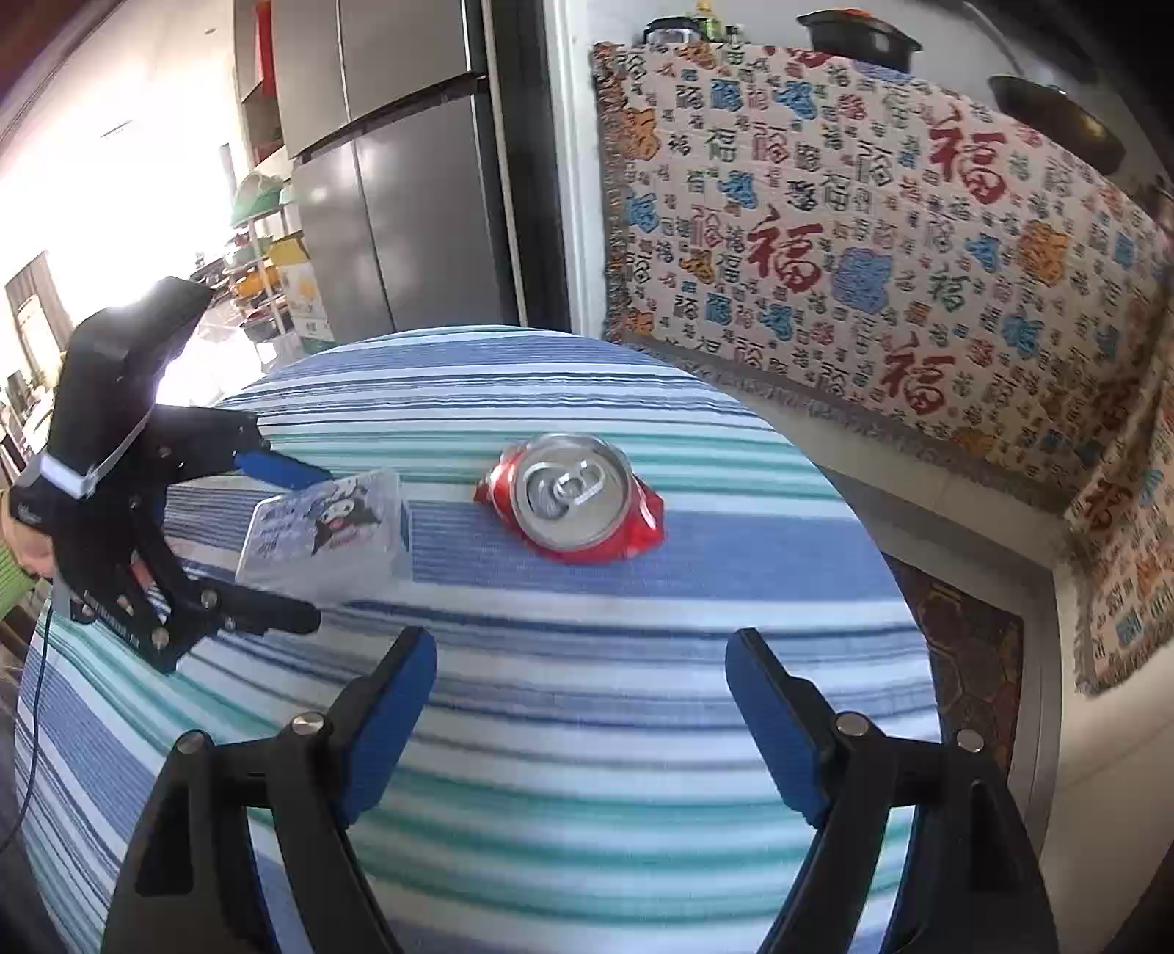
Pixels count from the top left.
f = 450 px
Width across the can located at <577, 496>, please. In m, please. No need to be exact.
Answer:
To grasp the can located at <577, 496>, the gripper must open about 0.08 meters.
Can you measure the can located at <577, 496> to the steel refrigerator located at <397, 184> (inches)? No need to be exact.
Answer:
From the can located at <577, 496> to the steel refrigerator located at <397, 184> it is 38 inches.
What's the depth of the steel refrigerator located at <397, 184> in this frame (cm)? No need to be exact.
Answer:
The camera is separated from the steel refrigerator located at <397, 184> by 74 centimeters.
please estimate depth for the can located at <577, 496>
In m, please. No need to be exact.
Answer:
Relative to the camera, the can located at <577, 496> sits at a depth of 0.20 meters.
